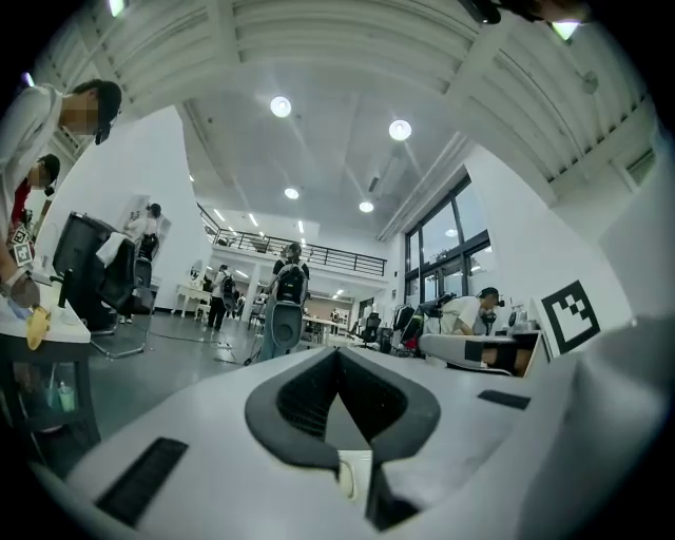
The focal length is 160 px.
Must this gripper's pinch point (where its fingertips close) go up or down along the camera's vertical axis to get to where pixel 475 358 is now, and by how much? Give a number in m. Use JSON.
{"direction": "down", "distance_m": 0.031}

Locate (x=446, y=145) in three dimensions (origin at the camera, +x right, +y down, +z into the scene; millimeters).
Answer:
(2953, -3337, 3102)

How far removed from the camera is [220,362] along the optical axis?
151.5 centimetres

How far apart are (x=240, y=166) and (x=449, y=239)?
7.449 metres

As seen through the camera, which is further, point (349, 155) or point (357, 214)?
point (357, 214)

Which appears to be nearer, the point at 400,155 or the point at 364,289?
the point at 400,155

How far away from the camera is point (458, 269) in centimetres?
332.9

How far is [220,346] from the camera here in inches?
79.93

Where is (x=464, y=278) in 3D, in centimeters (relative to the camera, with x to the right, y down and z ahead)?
(281.9, 20.7, 294.9)

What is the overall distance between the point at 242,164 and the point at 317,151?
2.968 m

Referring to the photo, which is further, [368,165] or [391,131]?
[368,165]

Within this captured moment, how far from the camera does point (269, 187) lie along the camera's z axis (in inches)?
229.18

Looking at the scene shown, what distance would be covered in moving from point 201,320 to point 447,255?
256.53 inches

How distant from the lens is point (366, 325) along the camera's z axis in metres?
4.441

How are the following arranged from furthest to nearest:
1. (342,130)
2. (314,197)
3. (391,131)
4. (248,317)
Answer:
(314,197) > (248,317) > (342,130) > (391,131)

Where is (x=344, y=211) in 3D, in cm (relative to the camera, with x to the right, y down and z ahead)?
(35.2, -248.9, 657.6)

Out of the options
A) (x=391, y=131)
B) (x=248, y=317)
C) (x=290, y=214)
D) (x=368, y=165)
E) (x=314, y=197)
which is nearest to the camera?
(x=391, y=131)

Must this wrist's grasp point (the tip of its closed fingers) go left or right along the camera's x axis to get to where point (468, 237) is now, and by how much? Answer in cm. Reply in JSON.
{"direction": "right", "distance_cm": 310.7}

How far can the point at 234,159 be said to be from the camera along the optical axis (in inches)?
182.09

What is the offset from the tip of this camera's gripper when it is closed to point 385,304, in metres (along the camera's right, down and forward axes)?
(1.920, 1.307, 5.893)

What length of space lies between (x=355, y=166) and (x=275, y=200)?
3.763 metres

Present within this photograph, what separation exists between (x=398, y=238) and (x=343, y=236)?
2409mm

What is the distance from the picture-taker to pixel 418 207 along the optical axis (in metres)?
4.650

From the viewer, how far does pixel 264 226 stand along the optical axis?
7759 millimetres

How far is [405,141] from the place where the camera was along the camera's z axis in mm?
3440

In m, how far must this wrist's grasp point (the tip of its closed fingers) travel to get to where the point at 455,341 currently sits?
0.118

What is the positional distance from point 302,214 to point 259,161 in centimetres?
288.1
